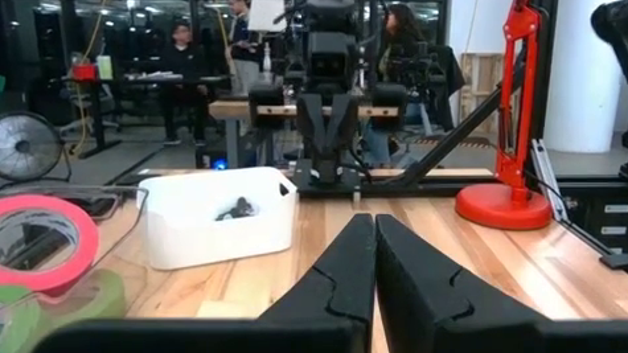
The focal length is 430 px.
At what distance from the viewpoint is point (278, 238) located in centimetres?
56.5

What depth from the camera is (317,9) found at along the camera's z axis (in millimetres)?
509

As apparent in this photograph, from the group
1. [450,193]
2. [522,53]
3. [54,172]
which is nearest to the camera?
[522,53]

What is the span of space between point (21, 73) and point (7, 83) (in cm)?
20.3

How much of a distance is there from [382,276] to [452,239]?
54.4cm

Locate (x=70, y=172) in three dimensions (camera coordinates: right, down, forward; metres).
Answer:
(-2.059, -0.037, 3.722)

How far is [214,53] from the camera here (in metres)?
4.517

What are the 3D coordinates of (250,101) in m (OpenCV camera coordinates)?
(-0.074, -0.089, 0.504)

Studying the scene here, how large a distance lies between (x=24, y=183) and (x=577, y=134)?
5.111 metres

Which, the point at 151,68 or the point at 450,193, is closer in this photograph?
the point at 450,193

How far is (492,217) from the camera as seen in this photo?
63.2 cm

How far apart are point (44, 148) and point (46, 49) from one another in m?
1.595

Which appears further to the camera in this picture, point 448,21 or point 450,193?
point 448,21

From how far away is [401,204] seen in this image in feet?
2.406

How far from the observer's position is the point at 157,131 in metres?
4.952

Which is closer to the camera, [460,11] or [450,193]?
[450,193]

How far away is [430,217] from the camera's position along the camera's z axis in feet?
2.229

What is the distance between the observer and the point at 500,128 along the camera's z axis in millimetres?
681

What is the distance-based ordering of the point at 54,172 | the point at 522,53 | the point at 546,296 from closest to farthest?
1. the point at 546,296
2. the point at 522,53
3. the point at 54,172

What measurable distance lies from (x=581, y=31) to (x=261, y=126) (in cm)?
449.4

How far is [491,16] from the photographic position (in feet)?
14.510

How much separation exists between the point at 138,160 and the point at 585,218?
3930 millimetres

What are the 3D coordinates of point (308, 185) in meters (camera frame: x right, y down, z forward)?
(-0.008, 0.016, 0.767)
